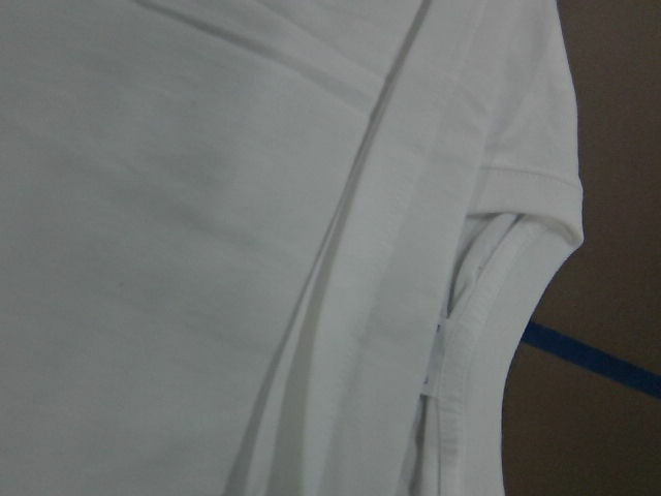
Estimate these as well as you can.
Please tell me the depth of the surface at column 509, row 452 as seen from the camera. Around 18.3 cm.
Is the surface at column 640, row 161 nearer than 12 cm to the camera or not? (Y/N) N.
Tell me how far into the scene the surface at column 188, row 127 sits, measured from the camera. Approximately 16.8 cm.
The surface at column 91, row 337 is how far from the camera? Approximately 14.6 cm.
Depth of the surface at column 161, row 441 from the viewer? Roughly 14.6 cm.
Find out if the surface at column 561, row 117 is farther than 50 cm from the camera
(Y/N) N.
